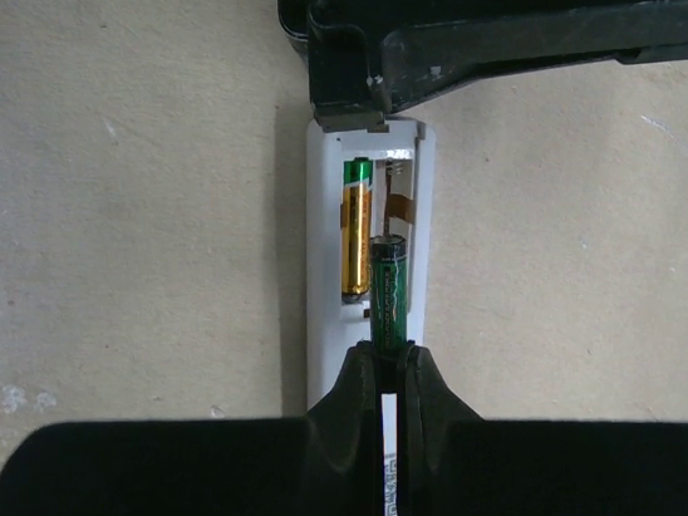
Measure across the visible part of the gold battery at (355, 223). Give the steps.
Actual size ≈ 4.4 cm
Edge pixels: (354, 302), (357, 158)
Apparent size = √((357 − 354)² + (302 − 158)²) = 144 px
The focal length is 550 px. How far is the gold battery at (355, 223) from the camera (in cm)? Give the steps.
Depth = focal length × actual size / apparent size = 550 × 4.4 / 144 = 16.8 cm
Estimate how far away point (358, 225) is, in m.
0.159
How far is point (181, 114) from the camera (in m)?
0.152
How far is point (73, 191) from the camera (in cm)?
14.7
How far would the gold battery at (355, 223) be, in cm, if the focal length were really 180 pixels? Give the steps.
Depth = focal length × actual size / apparent size = 180 × 4.4 / 144 = 5.5 cm
